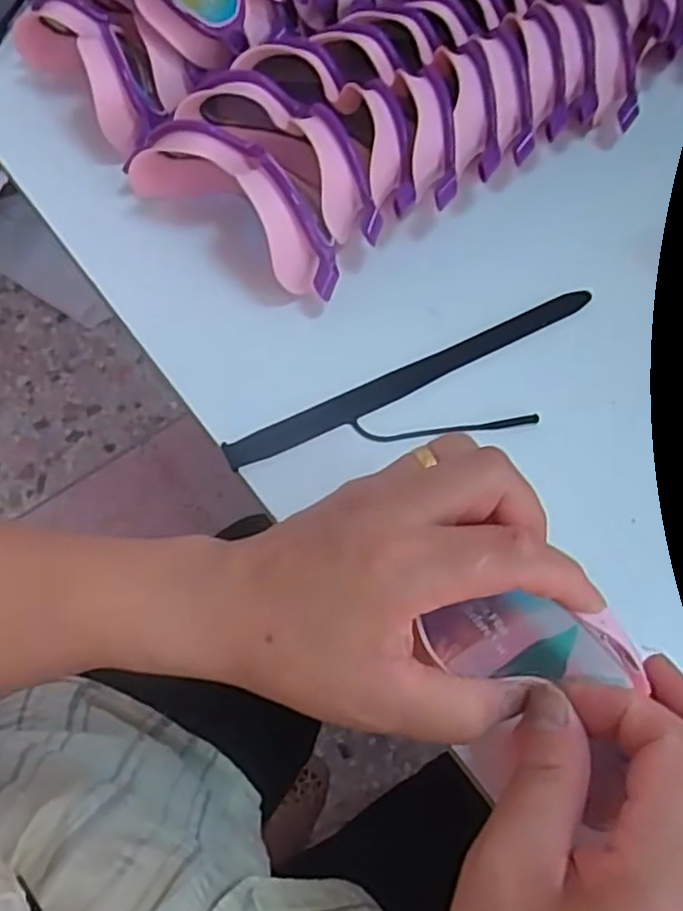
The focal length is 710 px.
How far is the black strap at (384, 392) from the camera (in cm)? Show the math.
Edge pixels: (227, 459), (592, 297)
Physical size ≈ 20.5 cm
Size in pixels = √((592 − 227)² + (459 − 297)²) = 399 px
Depth = focal length × physical size ÷ size in pixels = 710 × 20.5 ÷ 399 = 36.5 cm
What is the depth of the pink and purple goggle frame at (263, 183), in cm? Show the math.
Edge pixels: (143, 143), (338, 273)
Physical size ≈ 12.9 cm
Size in pixels = √((338 − 143)² + (273 − 143)²) = 234 px
Depth = focal length × physical size ÷ size in pixels = 710 × 12.9 ÷ 234 = 39.1 cm
